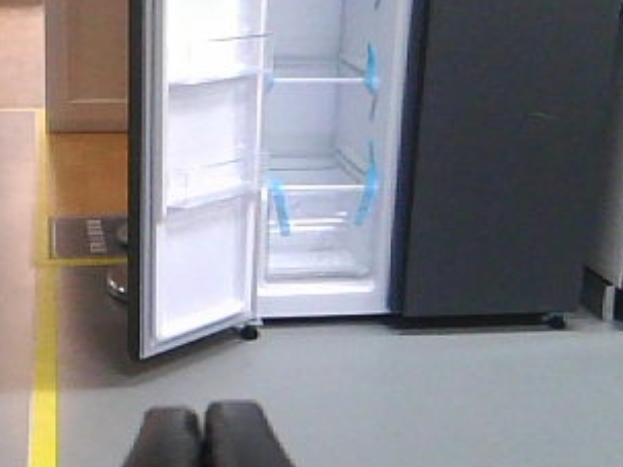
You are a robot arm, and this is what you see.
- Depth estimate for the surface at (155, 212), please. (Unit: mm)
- 2135 mm
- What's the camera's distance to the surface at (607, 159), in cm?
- 274.5 cm
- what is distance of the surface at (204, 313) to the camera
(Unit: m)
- 2.354 m
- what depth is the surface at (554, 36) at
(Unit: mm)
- 2467 mm
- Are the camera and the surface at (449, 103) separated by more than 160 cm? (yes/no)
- Yes
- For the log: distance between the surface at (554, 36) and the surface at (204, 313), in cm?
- 104.8 cm
